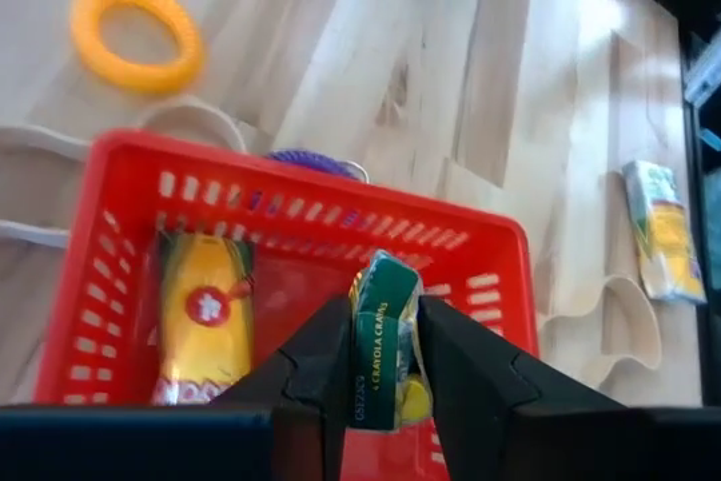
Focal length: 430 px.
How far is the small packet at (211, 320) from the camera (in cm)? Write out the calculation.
True span ~ 2.8 cm
Endpoints: (160, 318), (251, 322)
Span in pixels = sqrt((251 - 160)**2 + (322 - 318)**2) = 91 px
Distance = focal length * true span / span in pixels = 430 * 2.8 / 91 = 13.2 cm
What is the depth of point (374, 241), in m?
0.17
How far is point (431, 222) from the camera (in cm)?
16.3
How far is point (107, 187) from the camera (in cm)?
11.5
